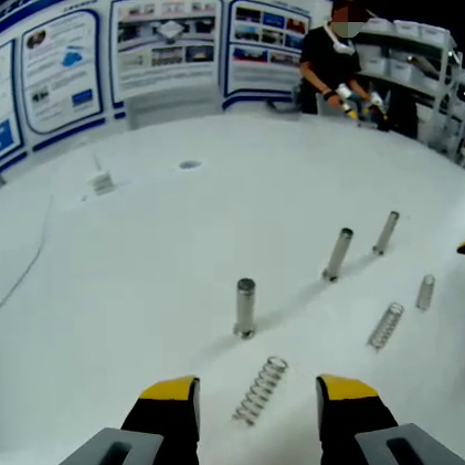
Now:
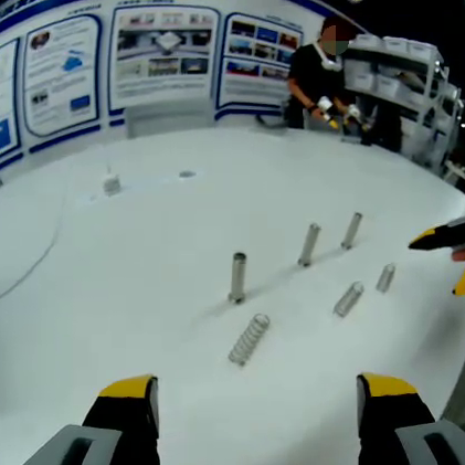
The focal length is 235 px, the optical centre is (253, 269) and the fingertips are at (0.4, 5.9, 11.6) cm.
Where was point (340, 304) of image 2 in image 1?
[377, 333]
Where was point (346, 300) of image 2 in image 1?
[383, 328]
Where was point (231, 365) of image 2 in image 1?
[238, 423]
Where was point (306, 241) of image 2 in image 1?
[335, 250]
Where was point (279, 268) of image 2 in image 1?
[299, 286]
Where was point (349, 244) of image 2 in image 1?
[382, 249]
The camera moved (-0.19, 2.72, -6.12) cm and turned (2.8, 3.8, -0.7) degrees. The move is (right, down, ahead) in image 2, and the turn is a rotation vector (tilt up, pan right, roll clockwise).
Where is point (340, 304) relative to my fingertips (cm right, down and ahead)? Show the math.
Same point in image 1: (377, 333)
Lens distortion: too large to triangulate
Depth by eye ~ 24.0 cm
Right of the camera ~ 9.5 cm
Down from the camera ~ 3.8 cm
From the fingertips = (right, down, depth) - fingertips = (9.5, 3.8, 24.0) - (0.4, 5.9, 11.6) = (9.1, -2.1, 12.4) cm
Between the fingers? no
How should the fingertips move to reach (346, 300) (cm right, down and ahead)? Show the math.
Same point in image 1: (383, 328)
Lens distortion: too large to triangulate
Depth by eye ~ 24.4 cm
Right of the camera ~ 10.3 cm
Down from the camera ~ 3.5 cm
From the fingertips = (right, down, depth) - fingertips = (10.3, 3.5, 24.4) - (0.4, 5.9, 11.6) = (9.9, -2.4, 12.8) cm
Between the fingers? no
